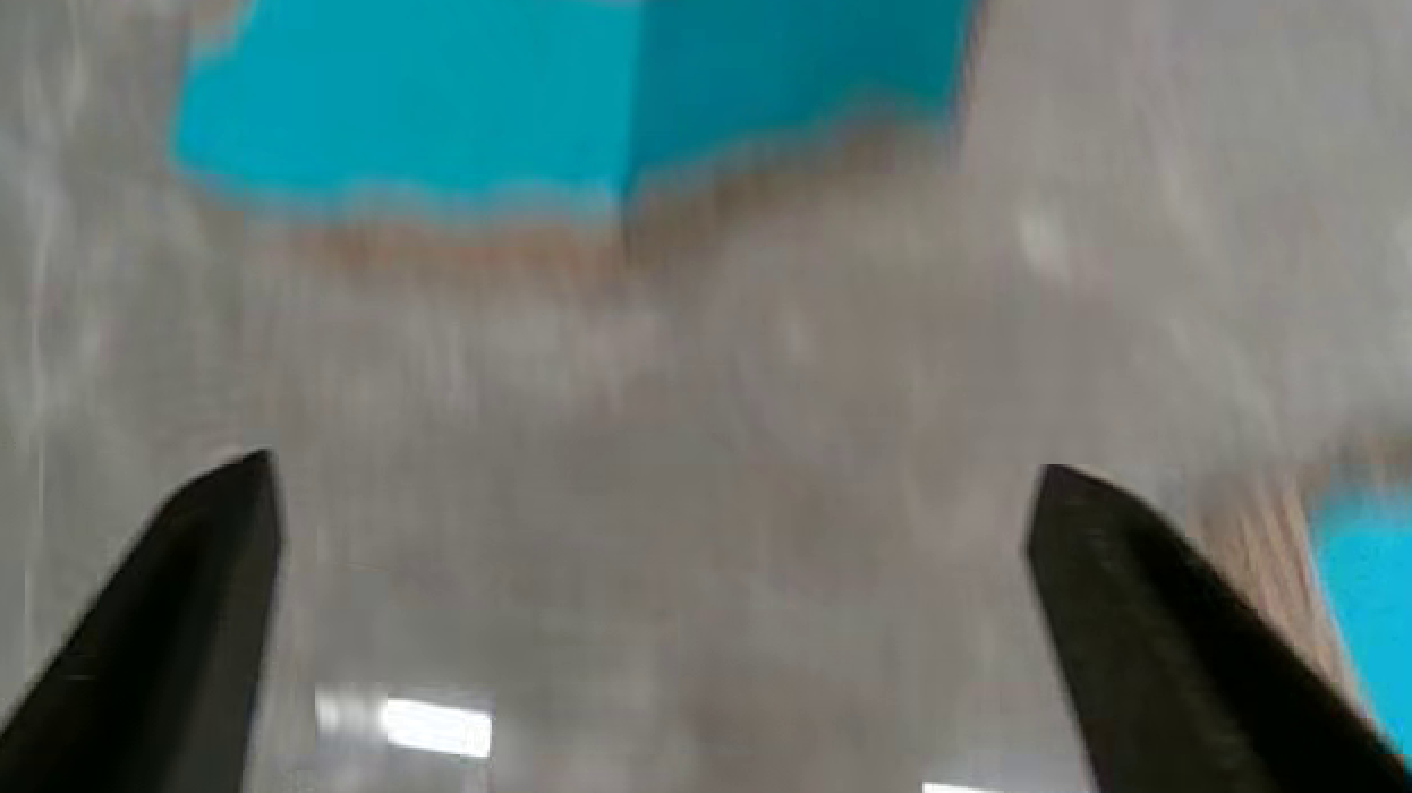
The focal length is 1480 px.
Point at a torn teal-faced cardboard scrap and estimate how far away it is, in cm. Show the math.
Pixel: (447, 82)
Edge pixels: (189, 73), (968, 35)
Size in pixels = √((968 − 189)² + (73 − 35)²) = 780 px
Physical size ≈ 11.5 cm
Distance = focal length × physical size / size in pixels = 1480 × 11.5 / 780 = 21.8 cm
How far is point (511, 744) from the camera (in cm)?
21.0
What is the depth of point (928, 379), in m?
0.210
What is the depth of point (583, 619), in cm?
21.1
